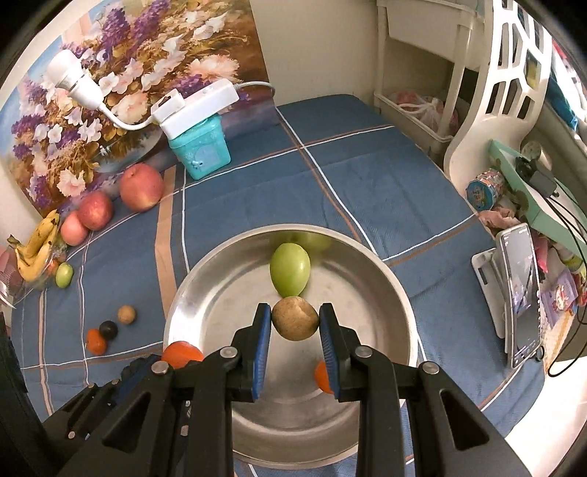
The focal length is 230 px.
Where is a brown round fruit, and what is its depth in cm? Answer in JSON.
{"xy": [295, 318], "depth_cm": 11.0}
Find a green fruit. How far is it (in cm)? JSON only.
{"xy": [290, 269], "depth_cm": 20.4}
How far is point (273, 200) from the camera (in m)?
0.277
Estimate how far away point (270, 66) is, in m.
0.331
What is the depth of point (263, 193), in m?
0.285
